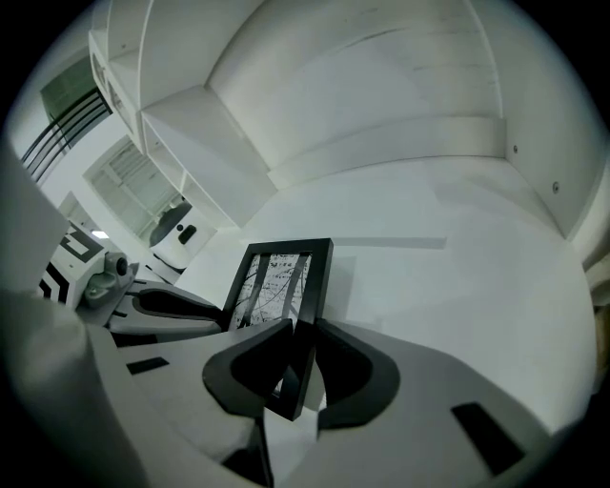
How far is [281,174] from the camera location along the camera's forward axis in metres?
0.49

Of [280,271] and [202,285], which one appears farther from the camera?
[202,285]

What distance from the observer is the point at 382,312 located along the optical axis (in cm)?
11.8

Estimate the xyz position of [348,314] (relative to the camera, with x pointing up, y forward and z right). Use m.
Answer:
(-0.067, 0.133, 0.044)

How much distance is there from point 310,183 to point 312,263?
1.208ft

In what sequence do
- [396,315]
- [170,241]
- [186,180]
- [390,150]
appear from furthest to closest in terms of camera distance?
1. [170,241]
2. [186,180]
3. [390,150]
4. [396,315]

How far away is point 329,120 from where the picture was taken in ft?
0.94

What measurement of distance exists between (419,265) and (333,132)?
1.198 feet

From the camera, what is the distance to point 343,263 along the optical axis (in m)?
0.18

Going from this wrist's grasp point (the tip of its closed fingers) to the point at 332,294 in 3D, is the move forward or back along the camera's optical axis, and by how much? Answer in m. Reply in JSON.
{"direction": "forward", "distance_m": 0.050}

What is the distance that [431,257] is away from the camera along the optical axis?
12.2 centimetres

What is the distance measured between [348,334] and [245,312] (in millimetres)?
99

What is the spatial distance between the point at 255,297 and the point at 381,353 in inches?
4.47

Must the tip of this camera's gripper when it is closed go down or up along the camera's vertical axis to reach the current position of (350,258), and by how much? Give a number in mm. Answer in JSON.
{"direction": "up", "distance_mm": 39}

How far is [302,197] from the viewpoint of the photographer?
37.6 cm

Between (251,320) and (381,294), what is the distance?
0.13 metres

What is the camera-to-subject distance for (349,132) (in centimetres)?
28.7

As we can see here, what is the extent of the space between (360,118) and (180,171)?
71.2 centimetres

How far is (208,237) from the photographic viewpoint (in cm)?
108.2

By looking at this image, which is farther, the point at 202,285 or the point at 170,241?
the point at 170,241

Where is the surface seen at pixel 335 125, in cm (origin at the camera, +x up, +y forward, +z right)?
(30.4, 29.1, 7.6)

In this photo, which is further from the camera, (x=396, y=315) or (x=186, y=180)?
(x=186, y=180)

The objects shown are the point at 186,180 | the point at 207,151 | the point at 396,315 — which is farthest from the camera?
the point at 186,180

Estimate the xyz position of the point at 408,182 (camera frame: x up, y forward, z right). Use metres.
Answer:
(0.115, 0.210, 0.184)

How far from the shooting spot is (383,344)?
0.07m

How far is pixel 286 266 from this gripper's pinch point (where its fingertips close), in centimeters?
4.5

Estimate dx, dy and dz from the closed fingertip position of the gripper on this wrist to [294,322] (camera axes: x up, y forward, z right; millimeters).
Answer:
(-9, 5, -1)
